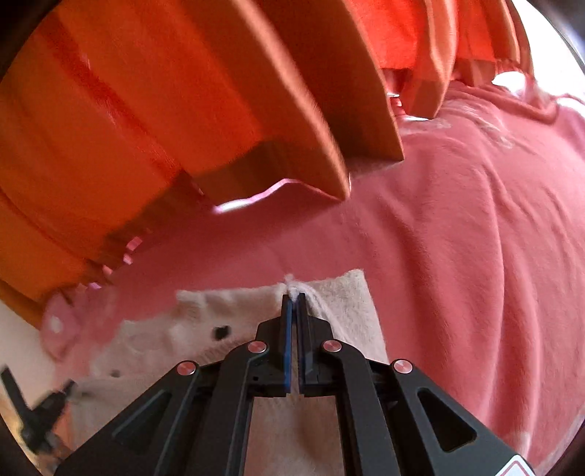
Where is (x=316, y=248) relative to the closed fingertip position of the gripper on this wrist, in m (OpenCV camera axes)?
(0.024, -0.035, 0.103)

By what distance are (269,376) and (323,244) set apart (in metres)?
0.175

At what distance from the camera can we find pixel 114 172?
27.4 centimetres

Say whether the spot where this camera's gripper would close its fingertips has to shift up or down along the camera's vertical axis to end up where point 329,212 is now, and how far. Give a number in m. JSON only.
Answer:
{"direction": "up", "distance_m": 0.075}

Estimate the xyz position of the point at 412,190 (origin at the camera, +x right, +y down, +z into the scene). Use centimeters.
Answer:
(13.7, -6.4, 22.4)

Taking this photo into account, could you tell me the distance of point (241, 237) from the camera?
28.6cm

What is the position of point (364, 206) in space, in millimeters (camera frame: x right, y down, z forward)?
(80, -44, 237)

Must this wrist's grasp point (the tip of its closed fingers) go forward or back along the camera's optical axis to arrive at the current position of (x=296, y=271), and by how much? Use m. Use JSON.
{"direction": "forward", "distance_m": 0.094}

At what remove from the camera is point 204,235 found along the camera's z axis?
1.048 feet

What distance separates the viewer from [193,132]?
0.234 m

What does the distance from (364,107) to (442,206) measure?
0.141m

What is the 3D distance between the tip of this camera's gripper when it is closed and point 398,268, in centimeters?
10.6

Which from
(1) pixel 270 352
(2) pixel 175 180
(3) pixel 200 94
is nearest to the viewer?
(1) pixel 270 352

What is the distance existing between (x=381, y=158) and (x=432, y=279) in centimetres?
18.4

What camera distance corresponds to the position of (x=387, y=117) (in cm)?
21.1

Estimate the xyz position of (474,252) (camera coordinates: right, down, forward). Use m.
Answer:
(0.166, 0.005, 0.156)

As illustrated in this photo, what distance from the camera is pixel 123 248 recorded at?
40.1 centimetres

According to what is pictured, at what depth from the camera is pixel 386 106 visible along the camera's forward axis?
198 millimetres

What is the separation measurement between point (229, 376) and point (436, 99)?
44.6 centimetres

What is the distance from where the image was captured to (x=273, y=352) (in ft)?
0.257

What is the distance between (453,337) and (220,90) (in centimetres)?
31.4

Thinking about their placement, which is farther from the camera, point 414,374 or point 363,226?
point 363,226

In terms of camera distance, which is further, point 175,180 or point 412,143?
point 175,180

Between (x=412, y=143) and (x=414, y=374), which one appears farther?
(x=412, y=143)

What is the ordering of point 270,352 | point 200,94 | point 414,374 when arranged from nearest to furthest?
point 414,374
point 270,352
point 200,94

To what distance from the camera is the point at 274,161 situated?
278 mm

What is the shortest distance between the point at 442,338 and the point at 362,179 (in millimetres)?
202
